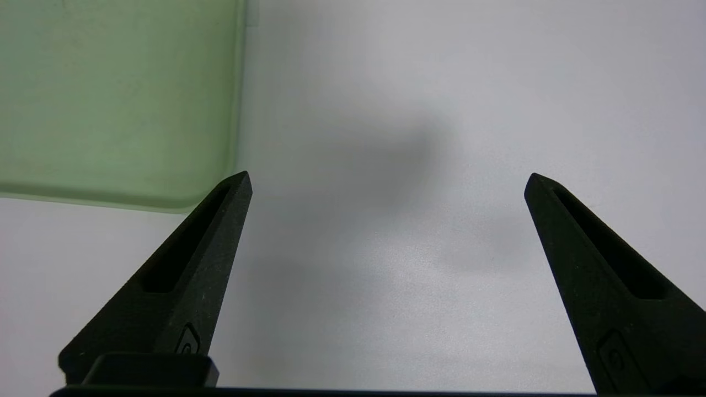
| the tray at (110, 100) observed depth | 210 mm |
| distance from camera to the surface at (330, 151) | 213 mm |
| depth reading for the white table at (413, 275) | 217 mm |
| depth of the surface at (102, 181) | 214 mm |
| more remote of the surface at (20, 92) and the surface at (648, 302) | The surface at (20, 92) |
| estimated depth of the surface at (552, 321) | 218 mm |
